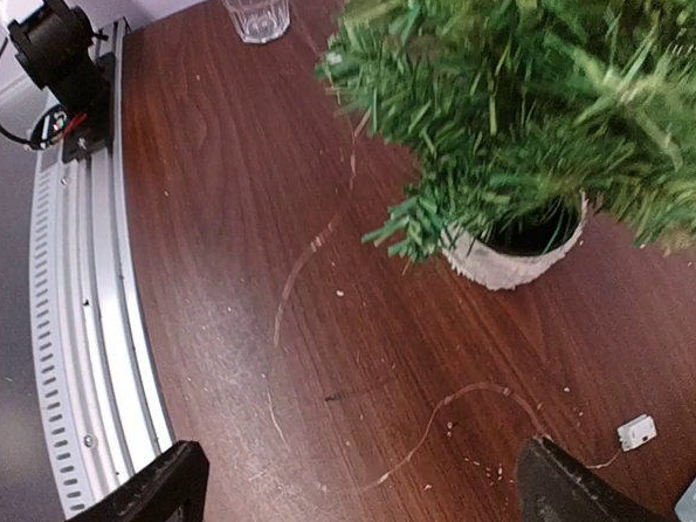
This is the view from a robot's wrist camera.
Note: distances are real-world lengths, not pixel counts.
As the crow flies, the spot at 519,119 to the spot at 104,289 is 334 millimeters.
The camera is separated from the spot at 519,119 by 105 millimeters.
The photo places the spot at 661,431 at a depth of 220 millimeters.
